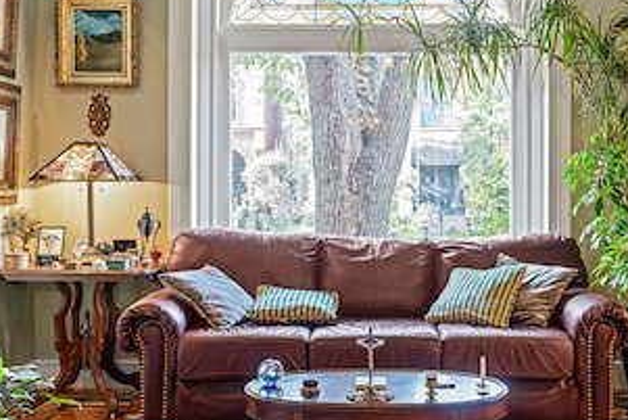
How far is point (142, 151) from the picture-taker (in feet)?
17.0

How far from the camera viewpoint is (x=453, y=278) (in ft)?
15.2

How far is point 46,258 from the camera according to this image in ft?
16.1

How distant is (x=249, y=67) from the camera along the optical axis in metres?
5.48

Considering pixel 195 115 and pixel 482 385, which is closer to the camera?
pixel 482 385

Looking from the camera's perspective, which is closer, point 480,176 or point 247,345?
point 247,345

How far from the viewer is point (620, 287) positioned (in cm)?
423

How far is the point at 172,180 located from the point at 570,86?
223 cm

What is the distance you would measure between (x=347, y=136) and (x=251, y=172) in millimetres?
599

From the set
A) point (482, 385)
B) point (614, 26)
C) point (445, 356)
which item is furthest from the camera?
point (614, 26)

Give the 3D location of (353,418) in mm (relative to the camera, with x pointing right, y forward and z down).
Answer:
(136, 3137, 700)

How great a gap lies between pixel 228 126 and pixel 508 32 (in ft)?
5.73

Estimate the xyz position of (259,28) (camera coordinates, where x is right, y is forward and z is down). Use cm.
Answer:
(-31, 540, -106)

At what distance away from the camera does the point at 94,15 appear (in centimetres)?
516

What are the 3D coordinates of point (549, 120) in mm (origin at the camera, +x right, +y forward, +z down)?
(1295, 5007, -493)

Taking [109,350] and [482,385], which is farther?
[109,350]

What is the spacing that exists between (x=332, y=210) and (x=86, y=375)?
164 centimetres

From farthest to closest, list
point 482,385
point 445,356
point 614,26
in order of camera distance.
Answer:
point 614,26
point 445,356
point 482,385

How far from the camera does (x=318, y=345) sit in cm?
414

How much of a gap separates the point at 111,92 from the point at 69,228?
2.55 feet

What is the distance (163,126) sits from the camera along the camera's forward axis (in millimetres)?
5163

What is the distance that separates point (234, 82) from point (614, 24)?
2185 mm

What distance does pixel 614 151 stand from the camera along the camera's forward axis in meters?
4.21
